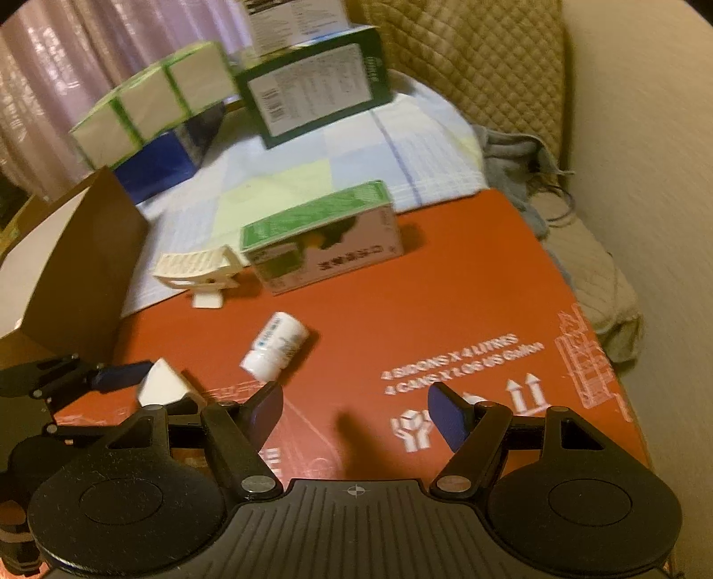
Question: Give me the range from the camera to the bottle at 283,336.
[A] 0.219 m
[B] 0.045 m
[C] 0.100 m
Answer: A

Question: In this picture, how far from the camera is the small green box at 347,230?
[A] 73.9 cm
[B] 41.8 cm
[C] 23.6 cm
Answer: C

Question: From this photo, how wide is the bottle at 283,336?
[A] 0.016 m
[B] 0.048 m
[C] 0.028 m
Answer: C

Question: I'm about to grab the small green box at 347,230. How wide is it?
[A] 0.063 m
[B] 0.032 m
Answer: A

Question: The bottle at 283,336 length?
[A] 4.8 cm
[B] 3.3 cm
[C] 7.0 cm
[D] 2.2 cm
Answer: A

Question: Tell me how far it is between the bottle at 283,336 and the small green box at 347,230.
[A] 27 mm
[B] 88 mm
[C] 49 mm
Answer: B

